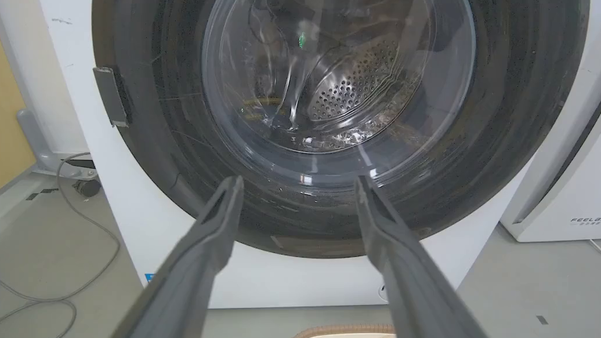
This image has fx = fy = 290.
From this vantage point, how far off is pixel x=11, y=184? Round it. 80 centimetres
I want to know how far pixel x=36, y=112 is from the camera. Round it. 86 centimetres
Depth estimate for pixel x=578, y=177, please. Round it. 63 centimetres
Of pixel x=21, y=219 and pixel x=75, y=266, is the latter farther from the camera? nope
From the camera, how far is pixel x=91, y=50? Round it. 29 centimetres
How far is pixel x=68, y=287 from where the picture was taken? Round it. 62 centimetres
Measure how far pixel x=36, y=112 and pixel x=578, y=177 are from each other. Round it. 150 centimetres
